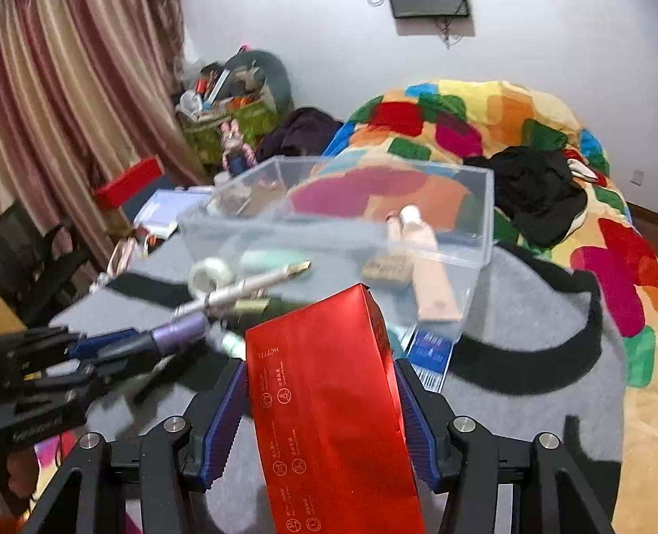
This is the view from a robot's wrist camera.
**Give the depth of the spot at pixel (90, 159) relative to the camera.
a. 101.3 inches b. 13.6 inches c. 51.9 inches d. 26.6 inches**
c

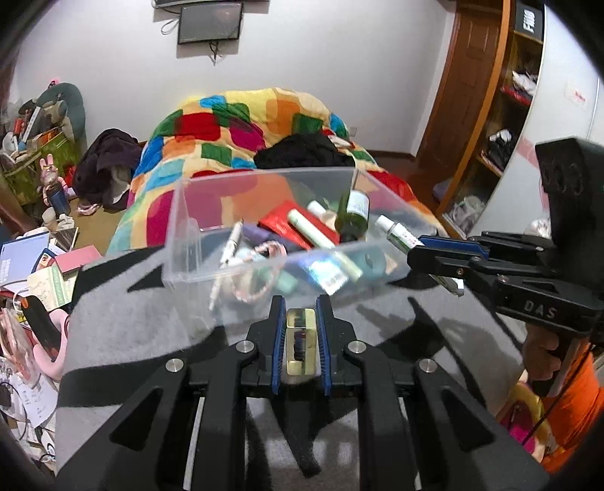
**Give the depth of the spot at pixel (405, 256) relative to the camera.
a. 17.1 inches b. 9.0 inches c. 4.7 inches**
b

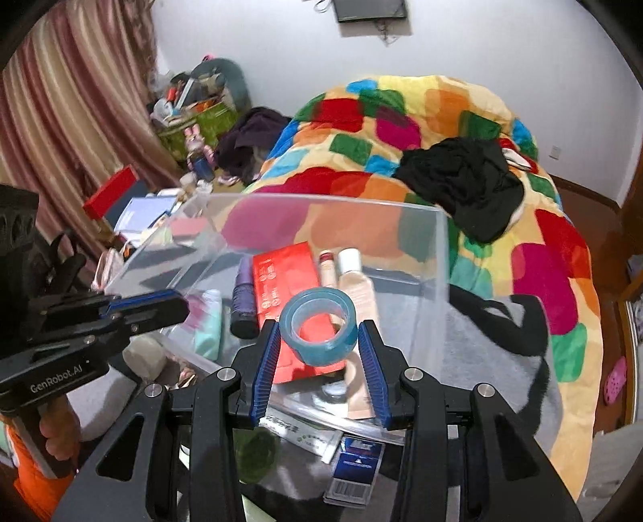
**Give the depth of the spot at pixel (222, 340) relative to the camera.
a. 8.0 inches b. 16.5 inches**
a

